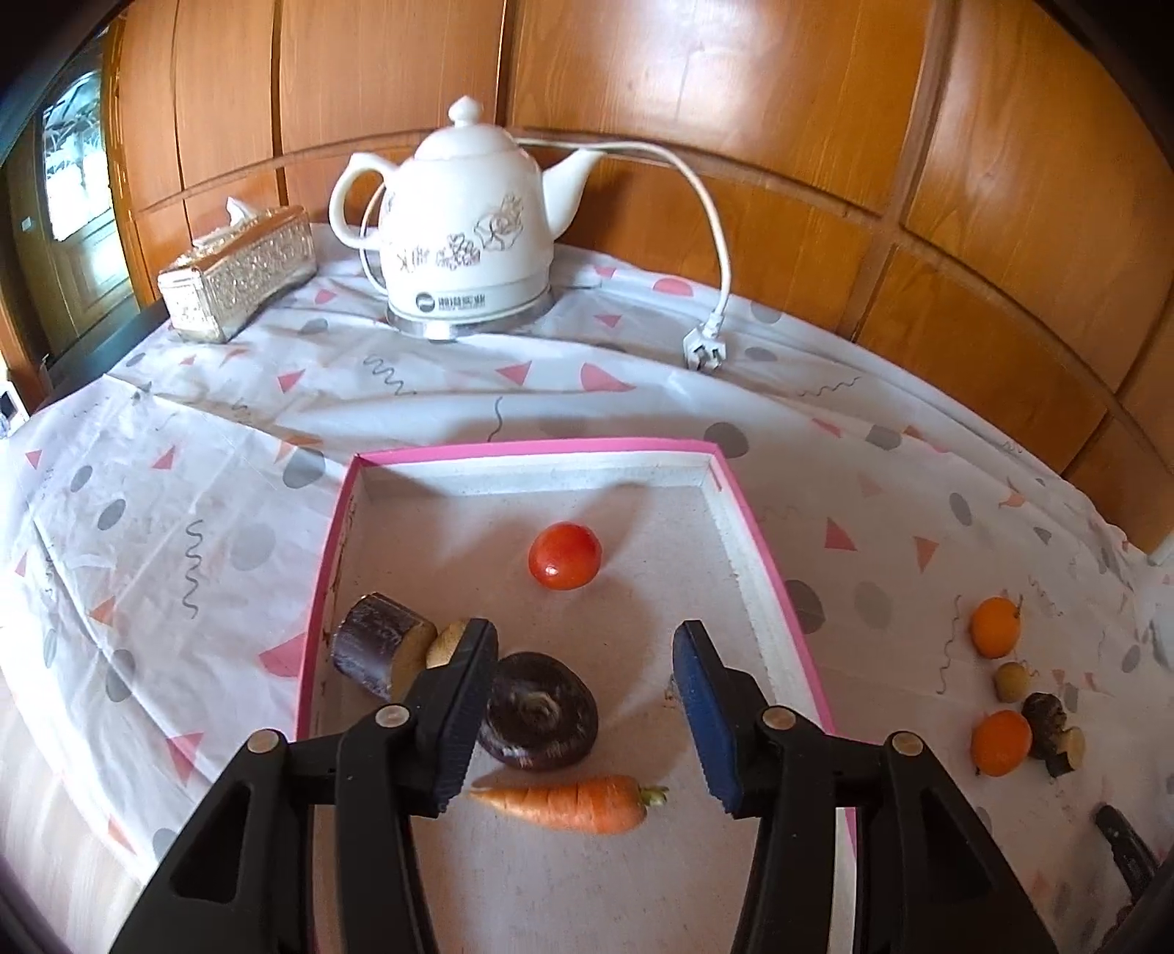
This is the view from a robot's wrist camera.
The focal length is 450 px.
[request] Suppose the camera sits at the origin with axes x right, y down, z forward. Where, in millimeters, is the carrot?
[reply] (8, 92, 121)
[request] What translation vector, in millimeters, points from the camera to the cut dark cylinder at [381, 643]? Axes: x right, y down, z forward.
[reply] (-67, 44, 135)
